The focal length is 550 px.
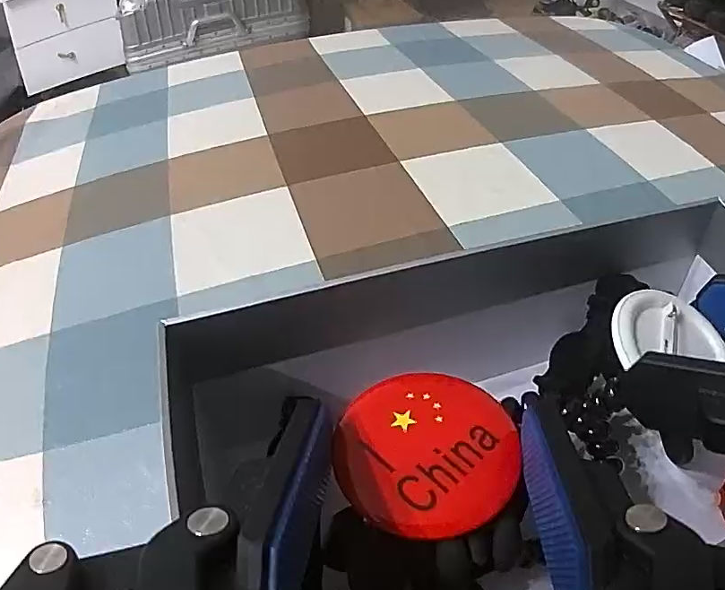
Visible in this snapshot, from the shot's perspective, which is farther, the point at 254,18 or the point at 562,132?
the point at 254,18

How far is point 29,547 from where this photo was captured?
15.0 cm

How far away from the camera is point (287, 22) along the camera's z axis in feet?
4.16

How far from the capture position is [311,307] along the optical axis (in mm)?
143

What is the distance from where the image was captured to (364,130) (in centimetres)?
32.6

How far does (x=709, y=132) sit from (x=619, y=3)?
1784mm

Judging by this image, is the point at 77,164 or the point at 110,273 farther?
the point at 77,164

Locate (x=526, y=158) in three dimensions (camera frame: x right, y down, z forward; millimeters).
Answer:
(92, -78, 297)

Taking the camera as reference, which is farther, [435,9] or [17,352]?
[435,9]

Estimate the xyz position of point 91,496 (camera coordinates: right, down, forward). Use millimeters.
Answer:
(-94, 68, 165)

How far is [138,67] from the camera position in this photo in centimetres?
120.9

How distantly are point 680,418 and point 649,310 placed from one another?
0.04 m

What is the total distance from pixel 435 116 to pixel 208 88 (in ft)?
0.59

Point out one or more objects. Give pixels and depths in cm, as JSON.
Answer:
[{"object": "grey open box", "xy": [427, 279], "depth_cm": 14.8}]

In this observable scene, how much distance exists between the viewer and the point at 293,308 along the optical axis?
0.14 meters

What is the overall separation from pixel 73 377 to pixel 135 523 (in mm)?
73

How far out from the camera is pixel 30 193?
306 mm

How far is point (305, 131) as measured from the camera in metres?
0.33
